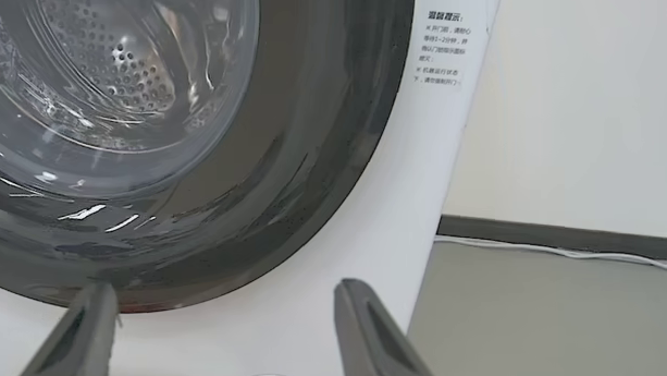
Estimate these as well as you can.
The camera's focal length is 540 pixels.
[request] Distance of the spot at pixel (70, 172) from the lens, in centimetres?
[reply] 43.1
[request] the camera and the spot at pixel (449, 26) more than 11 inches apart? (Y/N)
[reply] Y
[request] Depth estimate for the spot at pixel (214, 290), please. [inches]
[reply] 17.1
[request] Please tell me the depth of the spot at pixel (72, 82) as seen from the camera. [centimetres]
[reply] 42.3
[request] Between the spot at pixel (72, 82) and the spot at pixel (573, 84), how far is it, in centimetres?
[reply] 70.4
